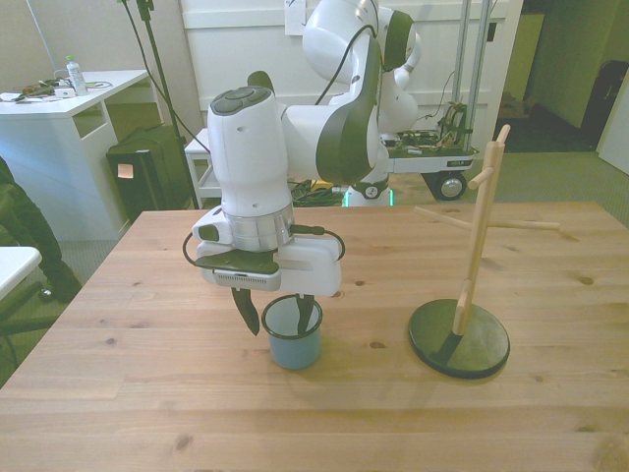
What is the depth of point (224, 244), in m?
0.492
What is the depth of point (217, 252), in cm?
52.0
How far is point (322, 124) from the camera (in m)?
0.450
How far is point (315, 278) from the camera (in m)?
0.488
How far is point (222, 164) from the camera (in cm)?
41.7
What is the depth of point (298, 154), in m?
0.467
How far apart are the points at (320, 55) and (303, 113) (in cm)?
17.7
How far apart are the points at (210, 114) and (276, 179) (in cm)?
9.8
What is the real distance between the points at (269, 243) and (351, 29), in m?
0.338
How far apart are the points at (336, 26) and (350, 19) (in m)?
0.024
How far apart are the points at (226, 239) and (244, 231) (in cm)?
3.6
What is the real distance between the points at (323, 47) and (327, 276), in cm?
34.8
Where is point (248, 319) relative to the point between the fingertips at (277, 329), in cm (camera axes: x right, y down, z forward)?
-4.4, -1.9, -0.9
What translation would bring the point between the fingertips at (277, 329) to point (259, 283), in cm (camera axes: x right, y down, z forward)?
-1.8, -7.9, -6.2
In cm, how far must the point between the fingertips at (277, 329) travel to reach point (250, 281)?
10.5
